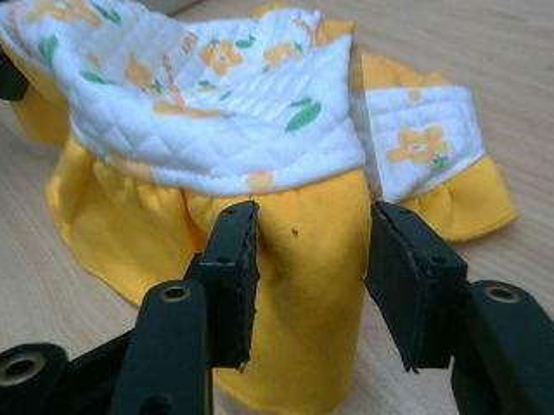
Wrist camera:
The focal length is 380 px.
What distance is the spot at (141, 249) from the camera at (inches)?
6.6 in.
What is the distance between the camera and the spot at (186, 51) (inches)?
8.3 in.
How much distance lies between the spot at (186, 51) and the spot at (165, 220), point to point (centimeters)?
12.2 cm.
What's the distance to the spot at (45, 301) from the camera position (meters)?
0.180 m.
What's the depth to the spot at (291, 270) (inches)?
3.9 in.
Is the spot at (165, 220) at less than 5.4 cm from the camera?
No.
